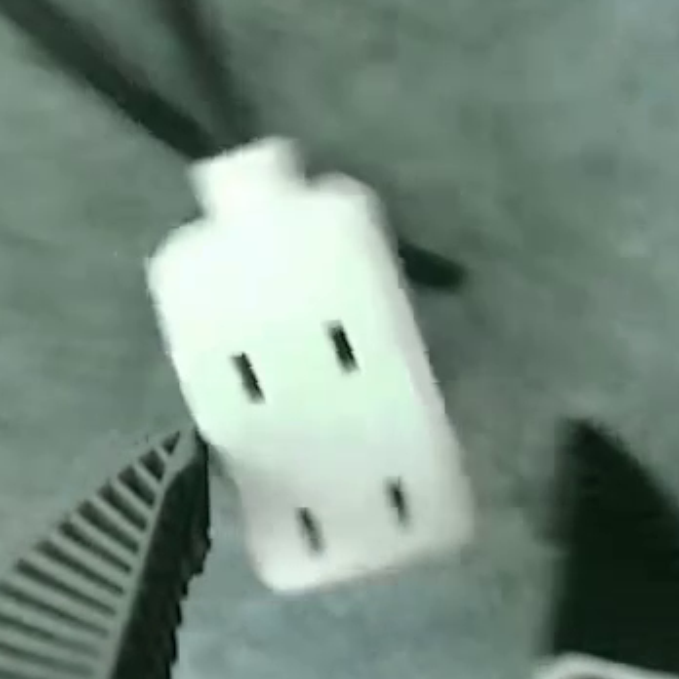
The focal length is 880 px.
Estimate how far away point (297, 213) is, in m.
0.11
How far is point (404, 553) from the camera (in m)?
0.11
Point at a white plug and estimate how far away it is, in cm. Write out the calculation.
Pixel: (285, 313)
Opposite edges: (234, 151), (368, 573)
Size in pixels = √((368 - 234)² + (573 - 151)²) = 443 px
Physical size ≈ 5.7 cm
Depth = focal length · physical size / size in pixels = 880 · 5.7 / 443 = 11.3 cm
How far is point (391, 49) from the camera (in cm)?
12.7
